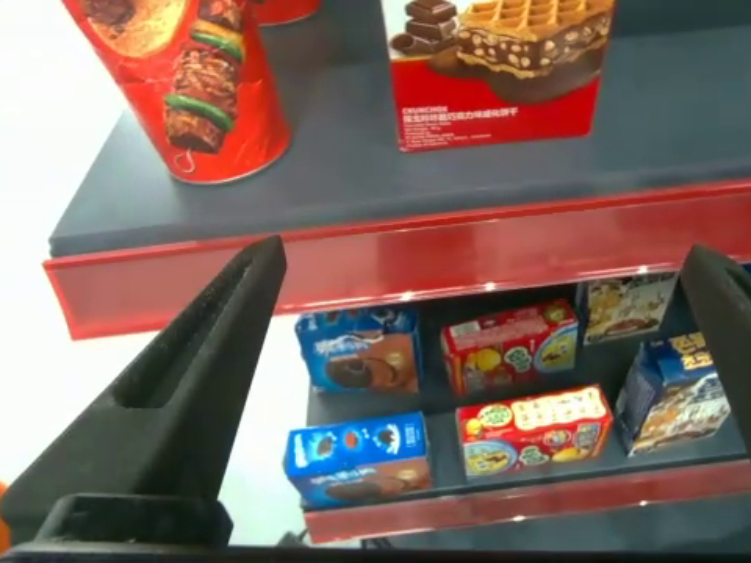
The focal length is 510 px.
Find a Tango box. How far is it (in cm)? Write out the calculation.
Pixel: (496, 60)
Edges: (391, 75), (600, 75)
Span in the image = 600 − 391 = 209 px
Real span ≈ 9.6 cm
Depth = focal length × real span / span in the image = 510 × 9.6 / 209 = 23.4 cm
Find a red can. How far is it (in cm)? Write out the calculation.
Pixel: (180, 52)
Edges: (131, 104), (256, 26)
Span in the image = √((256 − 131)² + (104 − 26)²) = 147 px
Real span ≈ 6.6 cm
Depth = focal length × real span / span in the image = 510 × 6.6 / 147 = 22.9 cm
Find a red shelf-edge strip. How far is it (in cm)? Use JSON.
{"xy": [476, 251], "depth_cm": 23.8}
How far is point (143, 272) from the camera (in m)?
0.23
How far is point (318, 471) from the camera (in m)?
0.48
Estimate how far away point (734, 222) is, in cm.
23.8
